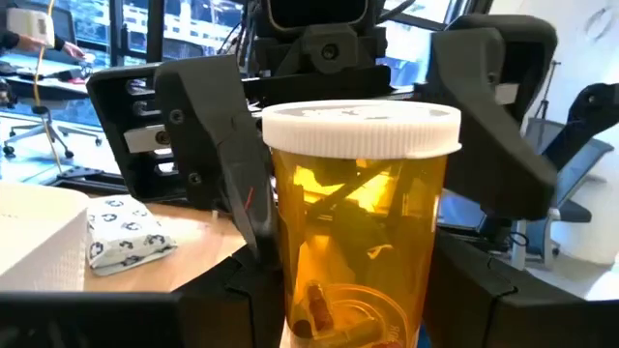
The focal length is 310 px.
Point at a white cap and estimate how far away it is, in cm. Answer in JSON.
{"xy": [370, 130], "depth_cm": 6.4}
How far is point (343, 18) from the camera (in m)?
0.145
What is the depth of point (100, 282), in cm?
44.5
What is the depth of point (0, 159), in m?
2.279
